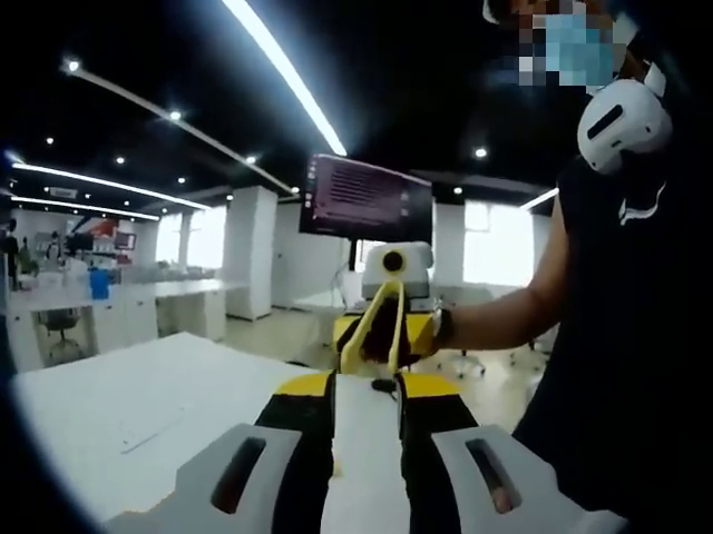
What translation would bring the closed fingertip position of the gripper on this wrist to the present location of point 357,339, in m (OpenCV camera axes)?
(-0.002, -0.007, 0.022)

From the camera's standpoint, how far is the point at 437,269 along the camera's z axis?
14.837 ft

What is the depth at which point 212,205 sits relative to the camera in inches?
178.83

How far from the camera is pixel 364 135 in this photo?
283.6cm

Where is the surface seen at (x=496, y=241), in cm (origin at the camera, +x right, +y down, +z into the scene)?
(272.8, -61.1, 432.9)

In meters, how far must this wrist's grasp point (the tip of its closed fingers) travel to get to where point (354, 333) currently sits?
0.035

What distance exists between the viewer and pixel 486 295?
4.319 m

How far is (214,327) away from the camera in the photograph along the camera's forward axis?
105.90 inches

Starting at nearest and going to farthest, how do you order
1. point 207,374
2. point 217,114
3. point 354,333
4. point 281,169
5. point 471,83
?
point 354,333
point 207,374
point 471,83
point 217,114
point 281,169

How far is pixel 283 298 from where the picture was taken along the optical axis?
4.908 m

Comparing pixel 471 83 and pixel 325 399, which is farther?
pixel 471 83

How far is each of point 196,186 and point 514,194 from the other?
6.703m

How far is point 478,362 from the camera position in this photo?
2.744 metres

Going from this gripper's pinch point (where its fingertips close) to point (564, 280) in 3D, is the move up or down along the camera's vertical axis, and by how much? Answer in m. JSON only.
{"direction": "up", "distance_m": 0.035}

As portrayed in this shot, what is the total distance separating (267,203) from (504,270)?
16.482 ft

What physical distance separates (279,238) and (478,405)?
4821mm

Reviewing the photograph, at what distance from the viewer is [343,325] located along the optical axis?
0.557 ft

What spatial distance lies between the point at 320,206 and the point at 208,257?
4891 mm

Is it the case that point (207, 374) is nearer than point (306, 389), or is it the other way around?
point (306, 389)

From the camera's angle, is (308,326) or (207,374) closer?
(207,374)

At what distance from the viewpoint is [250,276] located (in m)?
3.969

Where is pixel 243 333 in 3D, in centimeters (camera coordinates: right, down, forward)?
(-193.2, 98.5, 331.9)

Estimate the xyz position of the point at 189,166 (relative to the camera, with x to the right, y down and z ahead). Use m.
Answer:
(-3.184, -1.918, 3.100)

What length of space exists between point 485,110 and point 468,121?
305 millimetres

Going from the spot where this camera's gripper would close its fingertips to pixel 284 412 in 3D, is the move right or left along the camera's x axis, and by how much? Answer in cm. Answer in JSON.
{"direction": "left", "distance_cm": 2.6}

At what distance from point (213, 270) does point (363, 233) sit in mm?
4718

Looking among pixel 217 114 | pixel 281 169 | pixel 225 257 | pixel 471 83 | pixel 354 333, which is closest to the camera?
pixel 354 333
